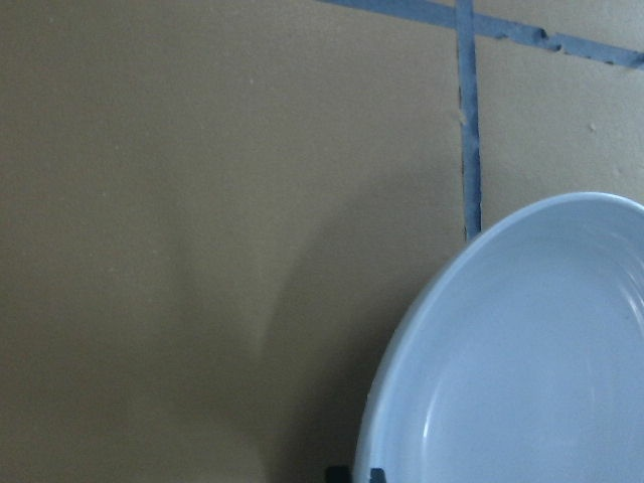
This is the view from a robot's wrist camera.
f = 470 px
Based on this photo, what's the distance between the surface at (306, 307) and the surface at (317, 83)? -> 8.5 cm.
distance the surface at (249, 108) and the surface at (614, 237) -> 16.1 cm.
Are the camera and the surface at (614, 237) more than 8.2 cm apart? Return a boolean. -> True
